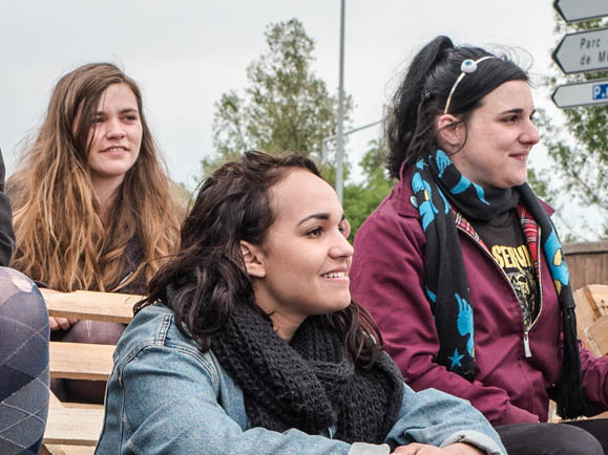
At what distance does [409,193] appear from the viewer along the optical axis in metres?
4.05

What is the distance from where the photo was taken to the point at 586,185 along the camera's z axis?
3298 cm

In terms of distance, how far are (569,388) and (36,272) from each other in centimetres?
180

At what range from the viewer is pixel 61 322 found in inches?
183

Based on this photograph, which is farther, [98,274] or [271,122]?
[271,122]

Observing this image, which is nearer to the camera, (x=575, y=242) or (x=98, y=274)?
(x=98, y=274)

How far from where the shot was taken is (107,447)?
3105mm

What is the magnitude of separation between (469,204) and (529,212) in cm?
24

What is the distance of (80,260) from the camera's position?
512 cm

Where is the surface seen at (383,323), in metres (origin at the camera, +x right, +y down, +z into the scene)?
(0.19, 0.23, 3.83)

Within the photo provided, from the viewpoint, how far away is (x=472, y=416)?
10.7 ft

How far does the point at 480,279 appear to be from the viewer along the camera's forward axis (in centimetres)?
400

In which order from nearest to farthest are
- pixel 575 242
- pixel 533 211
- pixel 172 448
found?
pixel 172 448, pixel 533 211, pixel 575 242

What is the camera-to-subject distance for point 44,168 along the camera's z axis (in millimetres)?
5286

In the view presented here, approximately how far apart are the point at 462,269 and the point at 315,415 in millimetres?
968

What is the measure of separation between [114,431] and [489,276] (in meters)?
1.27

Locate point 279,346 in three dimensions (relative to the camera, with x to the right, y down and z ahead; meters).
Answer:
(-0.05, 0.23, 3.09)

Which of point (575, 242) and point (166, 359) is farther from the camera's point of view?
point (575, 242)

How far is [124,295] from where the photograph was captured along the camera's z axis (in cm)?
474

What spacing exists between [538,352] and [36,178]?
6.36 feet

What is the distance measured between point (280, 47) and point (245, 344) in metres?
48.0

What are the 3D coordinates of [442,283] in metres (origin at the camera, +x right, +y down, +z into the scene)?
(0.33, 0.14, 3.89)

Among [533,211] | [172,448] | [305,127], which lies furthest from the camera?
[305,127]
